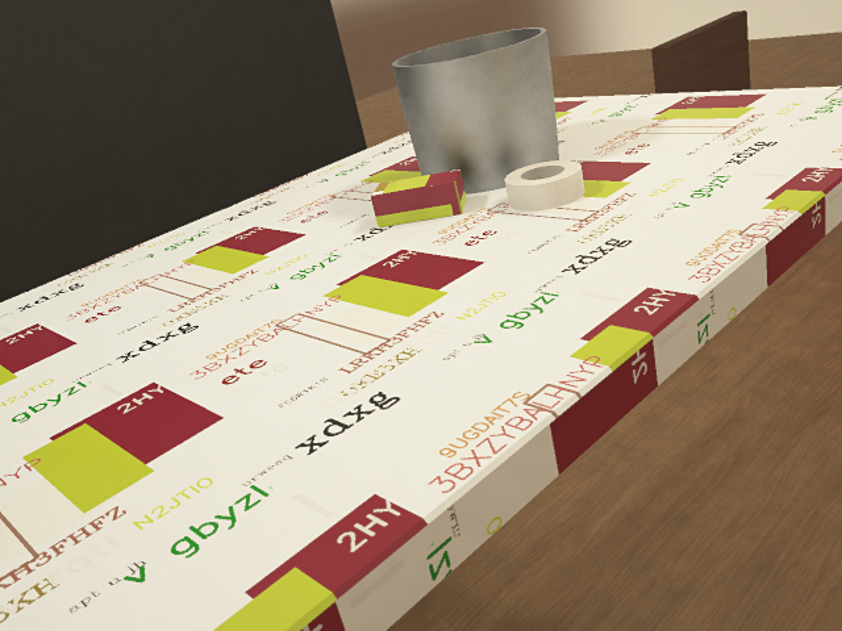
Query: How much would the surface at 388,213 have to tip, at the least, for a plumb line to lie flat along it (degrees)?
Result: roughly 0 deg
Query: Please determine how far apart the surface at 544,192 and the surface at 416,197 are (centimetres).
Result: roughly 9.6 centimeters
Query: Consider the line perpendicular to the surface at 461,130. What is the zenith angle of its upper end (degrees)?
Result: roughly 87 deg
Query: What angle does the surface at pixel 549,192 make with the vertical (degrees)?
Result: roughly 0 deg
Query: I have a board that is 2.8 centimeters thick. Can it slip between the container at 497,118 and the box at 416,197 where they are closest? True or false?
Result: false
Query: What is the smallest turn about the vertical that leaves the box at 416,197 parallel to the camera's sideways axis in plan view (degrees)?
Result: roughly 8 deg
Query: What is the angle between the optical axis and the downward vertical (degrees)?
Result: roughly 66 deg
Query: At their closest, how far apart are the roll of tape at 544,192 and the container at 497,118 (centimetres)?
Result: roughly 2.3 centimeters
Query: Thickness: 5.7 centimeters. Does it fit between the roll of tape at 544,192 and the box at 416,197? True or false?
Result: false
